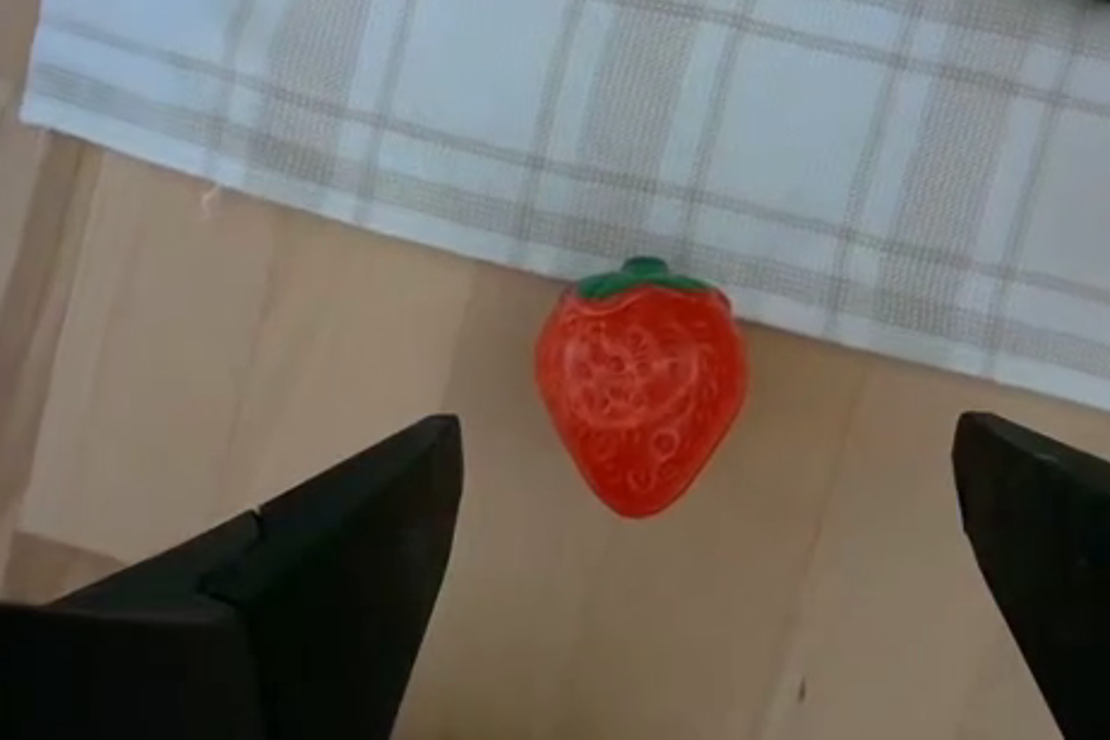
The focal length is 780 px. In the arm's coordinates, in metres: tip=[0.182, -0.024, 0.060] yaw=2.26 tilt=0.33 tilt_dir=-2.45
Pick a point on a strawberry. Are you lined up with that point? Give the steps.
Strawberry: pixel (640, 347)
Where the gripper would land: (674, 420)
Error right in the picture ~ -0.006 m
Error up in the picture ~ 0.013 m
Picture right, in the arm's axes = (cos(yaw), sin(yaw)) = (cos(2.26), sin(2.26)) = (-0.636, 0.772)
Picture up, in the arm's axes = (-sin(yaw), cos(yaw)) = (-0.772, -0.636)
Move = error right * picture right + error up * picture up = -0.006 * (-0.636, 0.772) + 0.013 * (-0.772, -0.636) = (-0.006, -0.013) m
New position = tip + move = (0.182, -0.024) + (-0.006, -0.013) = (0.176, -0.037) m
Length of the move = sqrt((-0.006)**2 + (-0.013)**2) = 0.014 m
Lined up (within 0.02 m)? 0.014 < 0.02, so yes
